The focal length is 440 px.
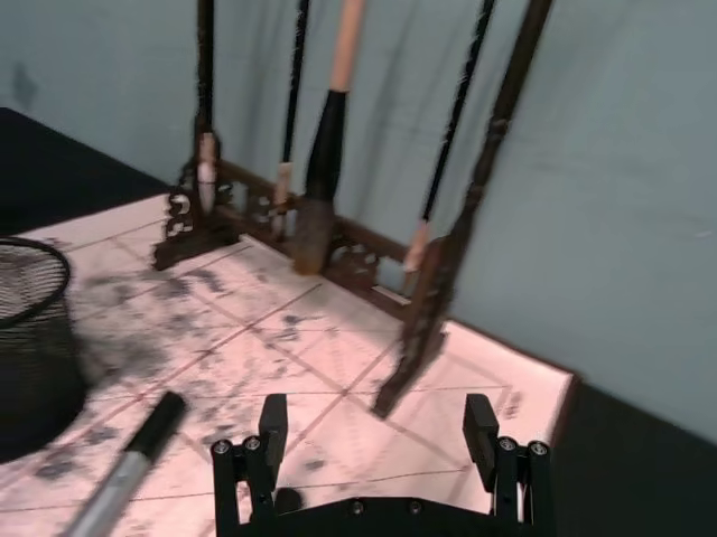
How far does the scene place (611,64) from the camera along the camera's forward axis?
12.15 inches

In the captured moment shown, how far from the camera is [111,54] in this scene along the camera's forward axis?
0.549 meters

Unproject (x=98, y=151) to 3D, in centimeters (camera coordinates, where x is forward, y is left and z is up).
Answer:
(61.6, 36.3, 16.5)

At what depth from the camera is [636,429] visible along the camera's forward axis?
0.343m

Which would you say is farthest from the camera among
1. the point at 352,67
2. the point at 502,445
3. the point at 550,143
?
the point at 550,143

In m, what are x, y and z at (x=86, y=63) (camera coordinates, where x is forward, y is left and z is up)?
(0.579, 0.356, 0.273)

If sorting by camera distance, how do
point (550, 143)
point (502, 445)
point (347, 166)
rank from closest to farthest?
point (502, 445)
point (550, 143)
point (347, 166)

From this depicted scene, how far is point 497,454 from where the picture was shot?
0.440ft

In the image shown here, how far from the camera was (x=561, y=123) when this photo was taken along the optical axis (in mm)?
337

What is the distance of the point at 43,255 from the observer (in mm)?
261

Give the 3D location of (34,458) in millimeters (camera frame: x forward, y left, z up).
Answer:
(246, 181, -107)

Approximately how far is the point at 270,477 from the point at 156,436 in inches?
6.34

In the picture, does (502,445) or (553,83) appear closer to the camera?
(502,445)

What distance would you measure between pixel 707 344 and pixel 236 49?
50.6 centimetres

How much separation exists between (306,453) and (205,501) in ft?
0.211

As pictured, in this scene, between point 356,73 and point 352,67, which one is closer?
point 352,67

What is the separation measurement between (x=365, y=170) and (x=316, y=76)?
10.2 cm

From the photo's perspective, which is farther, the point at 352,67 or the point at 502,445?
the point at 352,67

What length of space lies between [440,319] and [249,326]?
0.159m

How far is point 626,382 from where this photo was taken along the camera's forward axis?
380 millimetres

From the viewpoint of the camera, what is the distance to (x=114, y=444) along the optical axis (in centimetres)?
26.1

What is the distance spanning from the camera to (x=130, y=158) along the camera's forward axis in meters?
0.601

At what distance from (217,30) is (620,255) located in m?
0.444
